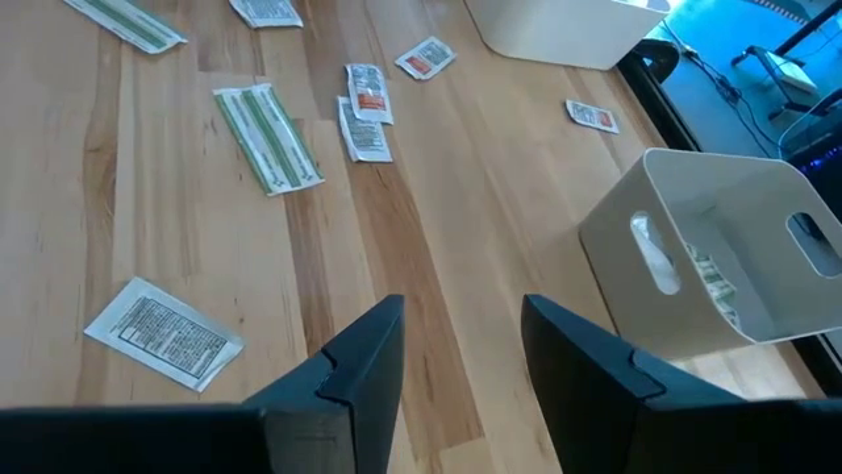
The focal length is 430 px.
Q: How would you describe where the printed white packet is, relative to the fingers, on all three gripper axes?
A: 14 centimeters left, 6 centimeters down, 8 centimeters forward.
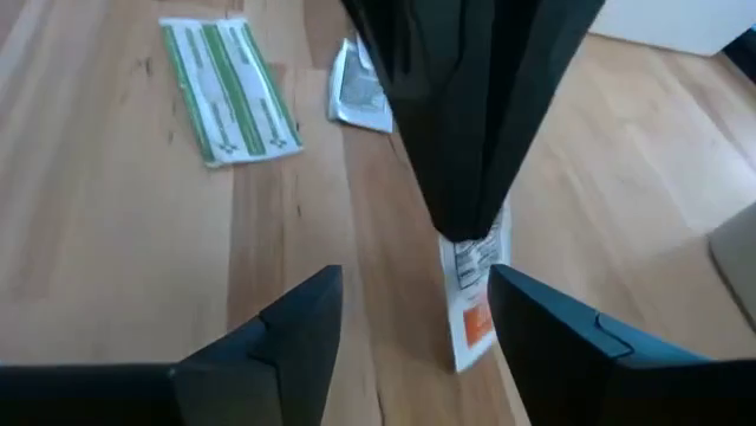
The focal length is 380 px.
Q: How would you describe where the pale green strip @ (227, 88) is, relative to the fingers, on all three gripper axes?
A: 8 centimeters left, 5 centimeters up, 8 centimeters forward.
